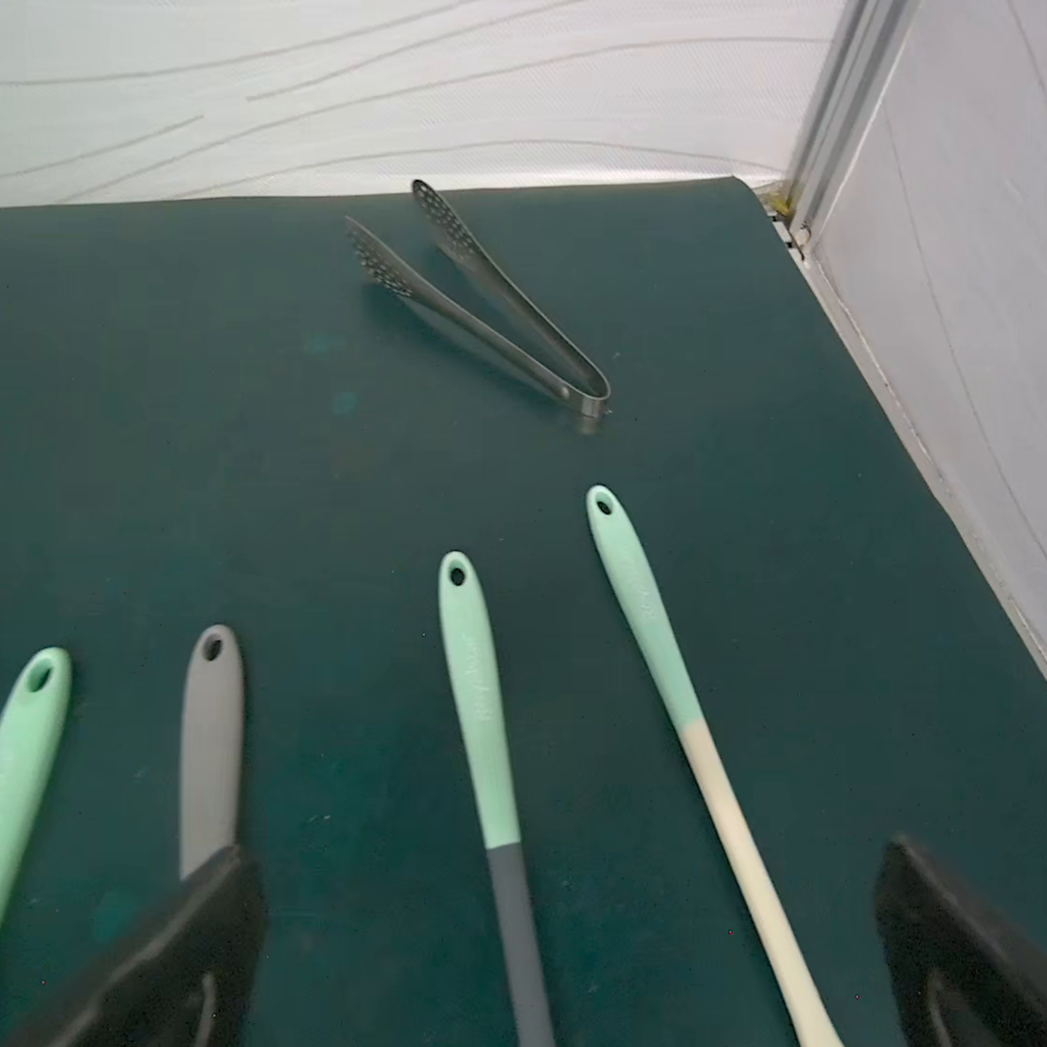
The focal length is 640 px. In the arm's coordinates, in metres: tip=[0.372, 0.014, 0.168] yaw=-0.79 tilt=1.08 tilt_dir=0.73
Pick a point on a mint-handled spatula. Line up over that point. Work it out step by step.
Mint-handled spatula: pixel (633, 579)
Going straight down, the gripper lands at: (522, 947)
Offset right in the image ≈ 0.045 m
Offset up in the image ≈ 0.134 m
Image right, in the arm's axes = (cos(yaw), sin(yaw)) = (cos(-0.79), sin(-0.79)) = (0.704, -0.710)
Image up, in the arm's axes = (-sin(yaw), cos(yaw)) = (0.710, 0.704)
Move = offset right × image right + offset up × image up = 0.045 × (0.704, -0.710) + 0.134 × (0.710, 0.704) = (0.127, 0.062) m
Goal = tip + move = (0.372, 0.014) + (0.127, 0.062) = (0.499, 0.076) m
Length of the move = √(0.127² + 0.062²) = 0.141 m
Lined up to begin with (within 0.02 m)? 0.141 ≥ 0.02, so no
